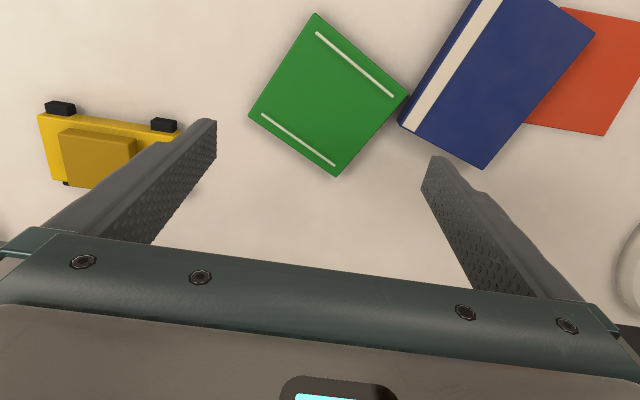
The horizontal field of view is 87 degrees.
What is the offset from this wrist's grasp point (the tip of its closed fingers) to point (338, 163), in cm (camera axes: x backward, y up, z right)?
(-14.1, 1.1, 1.7)

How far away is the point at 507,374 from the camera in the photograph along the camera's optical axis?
0.204 ft

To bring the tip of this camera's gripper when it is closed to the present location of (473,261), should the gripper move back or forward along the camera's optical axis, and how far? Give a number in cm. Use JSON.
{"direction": "back", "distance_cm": 6.6}

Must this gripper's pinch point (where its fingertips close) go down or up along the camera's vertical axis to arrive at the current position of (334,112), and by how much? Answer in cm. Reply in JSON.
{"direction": "up", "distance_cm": 5.7}

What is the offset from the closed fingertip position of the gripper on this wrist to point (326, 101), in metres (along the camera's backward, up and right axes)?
(-0.110, 0.066, 0.004)

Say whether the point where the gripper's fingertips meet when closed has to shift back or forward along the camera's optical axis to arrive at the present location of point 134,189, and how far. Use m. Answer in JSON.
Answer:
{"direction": "back", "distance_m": 0.089}

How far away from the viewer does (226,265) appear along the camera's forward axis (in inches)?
2.99

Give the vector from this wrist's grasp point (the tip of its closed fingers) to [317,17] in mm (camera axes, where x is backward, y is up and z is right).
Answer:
(-76, 126, -4)

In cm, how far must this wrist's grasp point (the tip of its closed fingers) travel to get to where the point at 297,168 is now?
16.3

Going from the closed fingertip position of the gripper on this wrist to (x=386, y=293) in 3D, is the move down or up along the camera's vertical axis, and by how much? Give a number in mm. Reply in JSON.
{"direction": "down", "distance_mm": 48}

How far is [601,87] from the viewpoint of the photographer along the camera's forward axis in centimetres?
31.8

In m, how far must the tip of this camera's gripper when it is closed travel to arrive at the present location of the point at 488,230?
0.105

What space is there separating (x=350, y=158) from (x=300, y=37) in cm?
12.1

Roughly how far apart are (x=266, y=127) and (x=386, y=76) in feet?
0.401

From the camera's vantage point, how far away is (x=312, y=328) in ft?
0.212

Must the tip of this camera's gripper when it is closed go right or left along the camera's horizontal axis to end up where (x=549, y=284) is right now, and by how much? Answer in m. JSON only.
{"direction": "right", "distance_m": 0.071}

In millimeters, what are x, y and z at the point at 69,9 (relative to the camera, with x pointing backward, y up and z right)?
(-296, 167, -220)

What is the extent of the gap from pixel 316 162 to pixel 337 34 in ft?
0.393

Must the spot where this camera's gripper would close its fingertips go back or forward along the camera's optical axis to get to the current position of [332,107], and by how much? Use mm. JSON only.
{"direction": "forward", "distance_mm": 113}

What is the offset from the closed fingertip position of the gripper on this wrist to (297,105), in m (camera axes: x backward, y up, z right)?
(-0.112, 0.063, -0.023)
